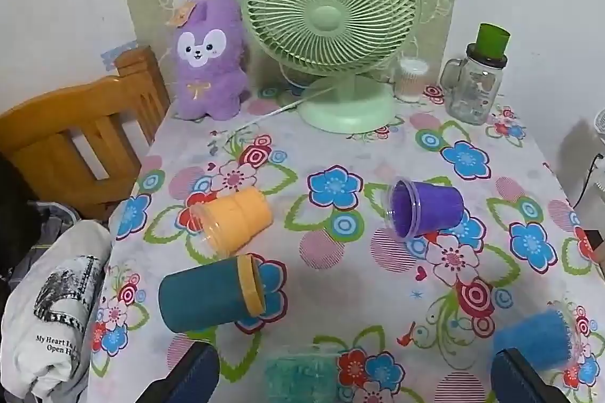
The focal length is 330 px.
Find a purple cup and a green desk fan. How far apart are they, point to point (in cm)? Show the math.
Purple cup: pixel (425, 207), depth ≈ 35.8 cm
Green desk fan: pixel (334, 22), depth ≈ 31.0 cm
Gap in the image plane ≈ 23.5 cm
Depth gap = 35.8 − 31.0 = 4.8 cm
Distance = √(gap in the image plane² + depth gap²) = √(23.5² + 4.8²) = 24.0 cm
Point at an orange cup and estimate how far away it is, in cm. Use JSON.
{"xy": [235, 220], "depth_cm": 34.5}
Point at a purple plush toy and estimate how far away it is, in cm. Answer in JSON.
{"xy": [211, 57], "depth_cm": 43.1}
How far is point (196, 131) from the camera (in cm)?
50.5
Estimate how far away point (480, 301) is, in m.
0.368
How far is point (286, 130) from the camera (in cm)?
50.9
